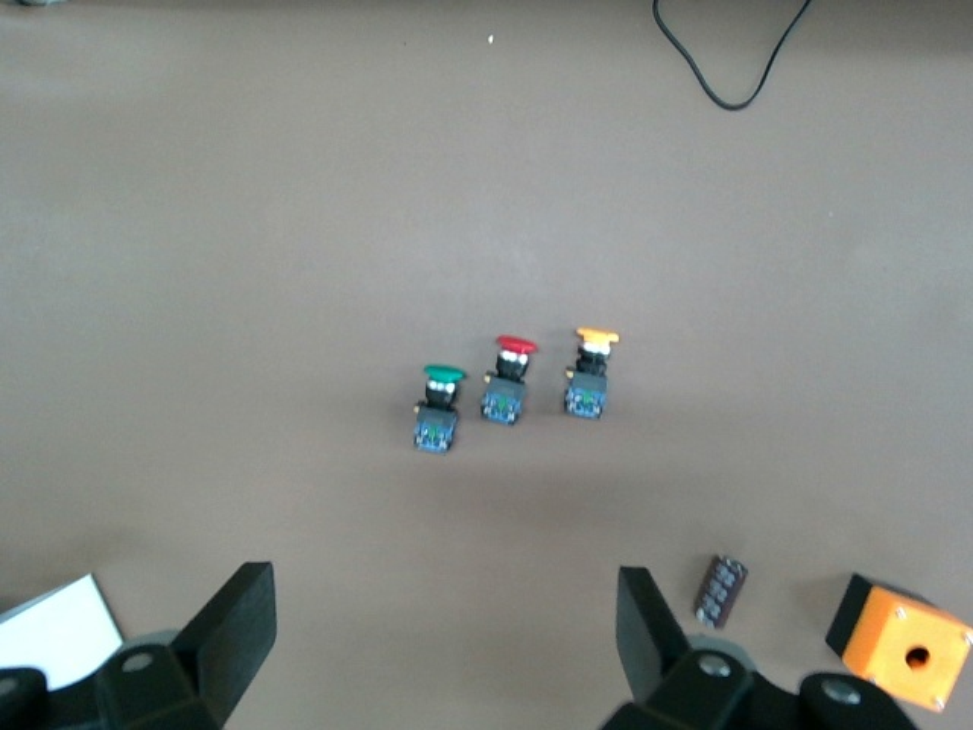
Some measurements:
Give me the side offset to the green button at (437,409), measured from the fingertips. (in millimetres)
35 millimeters left
Robot, how far forward along the tool axis is the green button at (437,409) from your fingertips (millimetres)?
Roughly 381 millimeters
